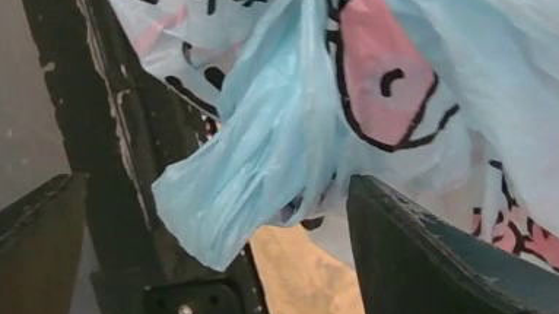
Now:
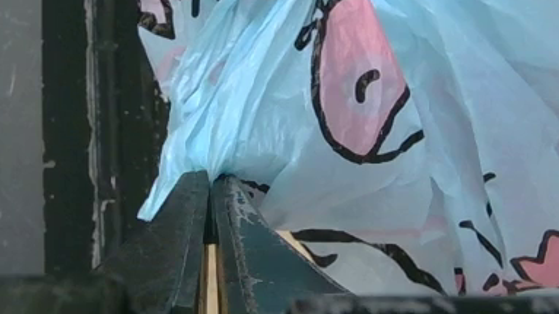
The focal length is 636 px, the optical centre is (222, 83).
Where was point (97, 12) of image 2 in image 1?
out of view
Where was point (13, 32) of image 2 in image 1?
out of view
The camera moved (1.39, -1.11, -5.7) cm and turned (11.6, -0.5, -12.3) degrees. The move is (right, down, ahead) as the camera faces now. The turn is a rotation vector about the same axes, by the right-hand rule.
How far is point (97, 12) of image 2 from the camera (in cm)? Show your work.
Same point in image 1: out of view, so can't triangulate
Estimated depth ~ 47.5 cm
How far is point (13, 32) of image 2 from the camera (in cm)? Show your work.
Same point in image 1: out of view, so can't triangulate
Estimated depth ~ 51.0 cm
